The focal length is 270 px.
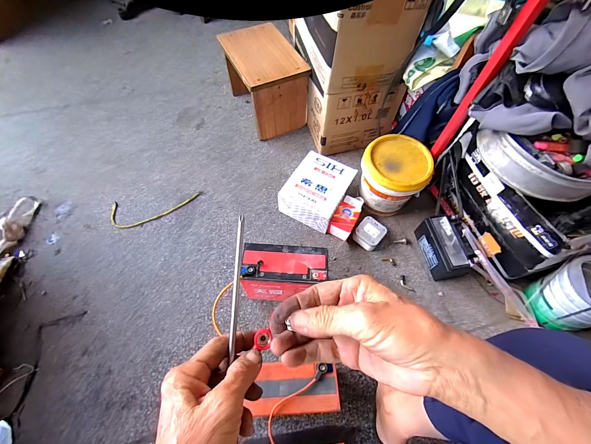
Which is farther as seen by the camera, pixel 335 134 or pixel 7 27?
pixel 7 27

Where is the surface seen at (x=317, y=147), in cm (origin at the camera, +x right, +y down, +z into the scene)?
(7.5, -25.3, 90.2)

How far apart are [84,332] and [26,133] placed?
773 millimetres

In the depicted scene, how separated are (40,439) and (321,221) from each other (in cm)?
74.4

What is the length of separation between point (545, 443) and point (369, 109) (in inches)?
30.14

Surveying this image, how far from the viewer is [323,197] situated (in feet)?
2.364

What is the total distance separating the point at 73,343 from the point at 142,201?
1.285 ft

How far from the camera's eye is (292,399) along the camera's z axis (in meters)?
0.434

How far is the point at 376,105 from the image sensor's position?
30.10 inches

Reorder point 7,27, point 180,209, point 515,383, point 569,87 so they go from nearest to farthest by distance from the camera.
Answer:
point 515,383 < point 569,87 < point 180,209 < point 7,27

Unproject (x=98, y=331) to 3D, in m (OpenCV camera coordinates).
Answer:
(-0.464, 0.257, 0.629)

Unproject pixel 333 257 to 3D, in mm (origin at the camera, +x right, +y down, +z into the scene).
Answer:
(103, 97, 730)

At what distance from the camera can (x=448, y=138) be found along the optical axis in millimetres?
649

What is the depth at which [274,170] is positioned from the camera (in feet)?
2.868

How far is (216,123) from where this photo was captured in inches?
37.96

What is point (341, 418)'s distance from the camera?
0.561 meters

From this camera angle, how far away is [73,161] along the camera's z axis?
871mm

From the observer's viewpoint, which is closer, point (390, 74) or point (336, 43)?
point (336, 43)

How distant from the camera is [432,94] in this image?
626mm

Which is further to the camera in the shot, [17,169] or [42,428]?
[17,169]

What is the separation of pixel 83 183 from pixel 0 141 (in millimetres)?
389

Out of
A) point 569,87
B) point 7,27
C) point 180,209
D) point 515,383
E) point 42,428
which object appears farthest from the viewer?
point 7,27

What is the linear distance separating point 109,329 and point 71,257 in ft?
0.787
